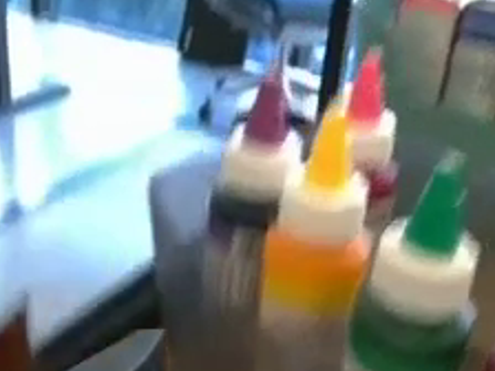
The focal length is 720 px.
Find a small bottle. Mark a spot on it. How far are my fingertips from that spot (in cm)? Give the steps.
Where the fingertips would meet: at (347, 364), depth ~ 11.0 cm
Small bottle: at (409, 334), depth ~ 19.5 cm
Forward = object depth - fingertip depth = 19.5 - 11.0 = 8.5 cm
Right of the fingertips ~ 2.5 cm
Down from the fingertips ~ 0.7 cm
Distance = sqrt(forward**2 + right**2 + down**2) = sqrt(8.5**2 + 2.5**2 + 0.7**2) = 8.9 cm
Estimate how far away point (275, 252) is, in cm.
23.4
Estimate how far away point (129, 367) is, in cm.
8.9
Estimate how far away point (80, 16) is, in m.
3.90
